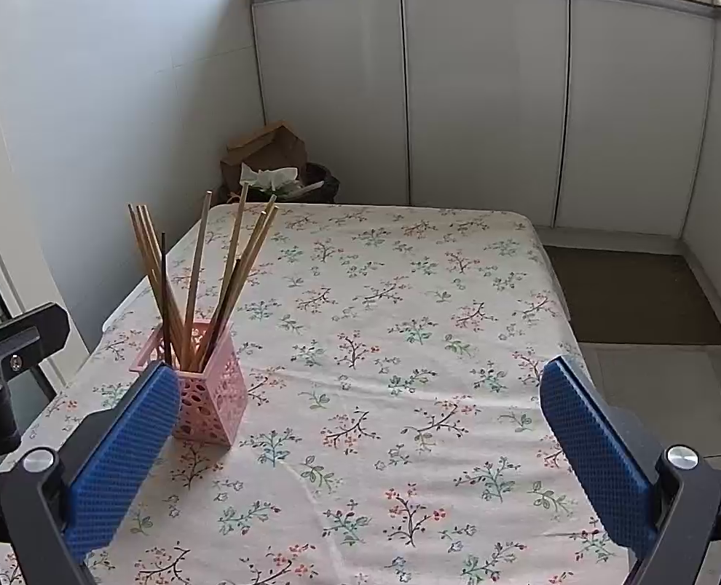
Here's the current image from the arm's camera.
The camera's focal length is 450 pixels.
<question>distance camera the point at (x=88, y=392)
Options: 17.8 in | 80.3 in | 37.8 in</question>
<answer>17.8 in</answer>
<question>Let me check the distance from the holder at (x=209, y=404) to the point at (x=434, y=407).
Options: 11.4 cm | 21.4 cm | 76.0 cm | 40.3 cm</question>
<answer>21.4 cm</answer>
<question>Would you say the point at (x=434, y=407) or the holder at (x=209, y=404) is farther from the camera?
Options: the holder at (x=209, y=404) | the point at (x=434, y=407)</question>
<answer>the point at (x=434, y=407)</answer>
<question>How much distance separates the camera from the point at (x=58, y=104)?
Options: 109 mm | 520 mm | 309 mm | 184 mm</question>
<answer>520 mm</answer>
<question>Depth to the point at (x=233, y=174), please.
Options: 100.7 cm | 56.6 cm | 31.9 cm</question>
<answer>100.7 cm</answer>
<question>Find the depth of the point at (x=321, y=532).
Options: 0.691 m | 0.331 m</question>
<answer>0.331 m</answer>
